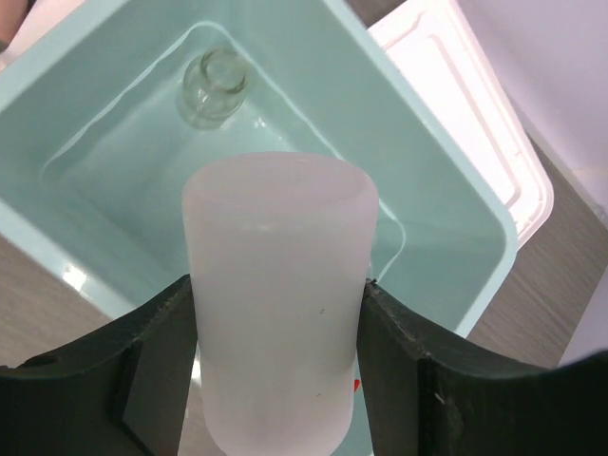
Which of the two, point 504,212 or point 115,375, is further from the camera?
point 504,212

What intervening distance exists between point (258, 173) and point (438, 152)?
0.185m

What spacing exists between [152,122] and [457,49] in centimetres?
32.7

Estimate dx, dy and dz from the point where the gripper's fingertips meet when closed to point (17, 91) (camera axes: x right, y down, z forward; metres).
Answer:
(-0.114, -0.080, 0.023)

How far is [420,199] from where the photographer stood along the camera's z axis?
32.7 centimetres

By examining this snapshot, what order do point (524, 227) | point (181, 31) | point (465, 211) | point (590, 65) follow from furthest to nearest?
point (524, 227) > point (590, 65) > point (465, 211) > point (181, 31)

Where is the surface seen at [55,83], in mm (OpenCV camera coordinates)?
(-120, -70, 192)

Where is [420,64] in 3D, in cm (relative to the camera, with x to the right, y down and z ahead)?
(12.1, -17.1, 43.5)

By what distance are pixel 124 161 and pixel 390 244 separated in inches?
9.38

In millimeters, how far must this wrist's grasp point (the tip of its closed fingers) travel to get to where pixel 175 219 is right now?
211

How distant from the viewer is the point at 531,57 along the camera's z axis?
44.9 cm

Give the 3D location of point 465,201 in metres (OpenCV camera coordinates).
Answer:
(0.112, -0.018, 0.293)

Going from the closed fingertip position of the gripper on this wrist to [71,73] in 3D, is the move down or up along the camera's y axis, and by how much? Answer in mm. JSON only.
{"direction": "up", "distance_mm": 97}

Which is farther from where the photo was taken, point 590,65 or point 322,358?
point 590,65

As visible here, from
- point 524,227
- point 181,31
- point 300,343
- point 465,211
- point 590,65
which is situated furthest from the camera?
point 524,227

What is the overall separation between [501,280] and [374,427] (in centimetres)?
21.3

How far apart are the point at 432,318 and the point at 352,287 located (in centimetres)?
20.3

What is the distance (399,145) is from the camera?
29.1cm

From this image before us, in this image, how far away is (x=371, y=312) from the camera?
0.370 ft

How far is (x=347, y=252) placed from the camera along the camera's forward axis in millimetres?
106

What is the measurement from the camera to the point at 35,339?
29.7cm

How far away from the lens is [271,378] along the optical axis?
11.5cm

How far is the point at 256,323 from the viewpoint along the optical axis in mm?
109

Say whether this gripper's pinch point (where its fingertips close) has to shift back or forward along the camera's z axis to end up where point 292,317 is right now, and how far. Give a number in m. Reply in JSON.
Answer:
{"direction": "back", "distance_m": 0.041}

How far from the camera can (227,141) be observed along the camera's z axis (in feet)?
1.152

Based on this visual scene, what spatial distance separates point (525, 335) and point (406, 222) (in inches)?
10.61

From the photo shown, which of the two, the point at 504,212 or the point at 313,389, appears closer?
the point at 313,389
